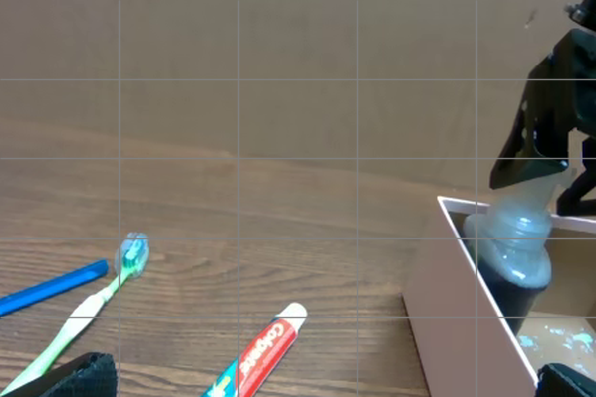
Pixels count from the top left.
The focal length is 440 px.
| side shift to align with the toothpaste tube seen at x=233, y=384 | Left 56 mm. |
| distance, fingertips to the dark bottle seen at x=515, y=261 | 221 mm. |
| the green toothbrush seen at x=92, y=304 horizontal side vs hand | Left. |
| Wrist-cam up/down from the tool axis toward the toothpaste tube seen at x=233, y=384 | Down. |
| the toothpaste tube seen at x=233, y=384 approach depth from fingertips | 129 mm. |
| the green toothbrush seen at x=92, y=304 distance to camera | 313 mm. |
